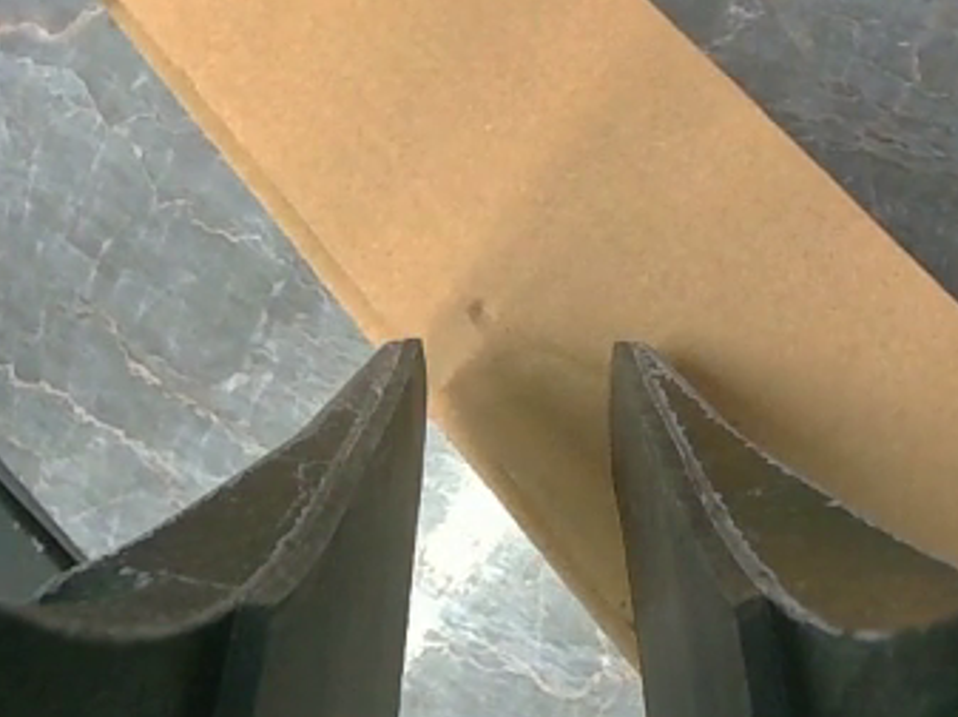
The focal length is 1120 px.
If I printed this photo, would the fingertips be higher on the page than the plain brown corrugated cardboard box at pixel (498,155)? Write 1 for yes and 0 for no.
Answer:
0
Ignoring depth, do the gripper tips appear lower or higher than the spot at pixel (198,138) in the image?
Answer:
lower
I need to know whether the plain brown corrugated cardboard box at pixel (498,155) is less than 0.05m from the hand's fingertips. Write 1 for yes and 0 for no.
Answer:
1
